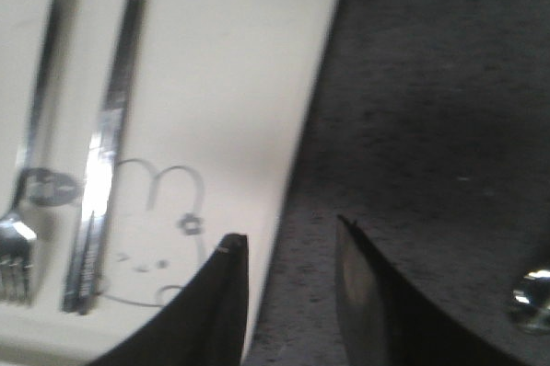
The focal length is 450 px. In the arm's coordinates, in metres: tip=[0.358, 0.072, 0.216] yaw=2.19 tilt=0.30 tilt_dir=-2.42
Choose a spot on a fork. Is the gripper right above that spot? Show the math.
Fork: pixel (16, 238)
Spot straight below the gripper: (302, 194)
Gap right in the picture ≈ -0.132 m
Gap up in the picture ≈ -0.015 m
Picture right, in the arm's axes = (cos(yaw), sin(yaw)) = (cos(2.19), sin(2.19)) = (-0.580, 0.814)
Picture up, in the arm's axes = (-sin(yaw), cos(yaw)) = (-0.814, -0.580)
Move = gap right × picture right + gap up × picture up = -0.132 × (-0.580, 0.814) + (-0.015) × (-0.814, -0.580) = (0.089, -0.099) m
Target = tip + move = (0.358, 0.072) + (0.089, -0.099) = (0.447, -0.027) m
Length of the move = √(0.089² + (-0.099)²) = 0.133 m
Lined up (within 0.02 m)? 0.133 ≥ 0.02, so no
